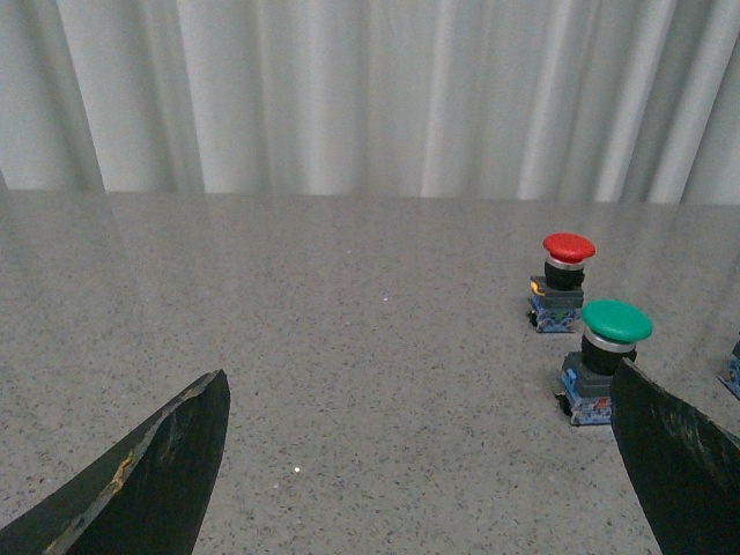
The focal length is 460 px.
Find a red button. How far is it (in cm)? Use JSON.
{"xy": [567, 248], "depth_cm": 34.8}
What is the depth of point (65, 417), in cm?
29.2
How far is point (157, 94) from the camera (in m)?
0.647
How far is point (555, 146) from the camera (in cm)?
64.9
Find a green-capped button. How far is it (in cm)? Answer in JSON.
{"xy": [615, 320], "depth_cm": 26.3}
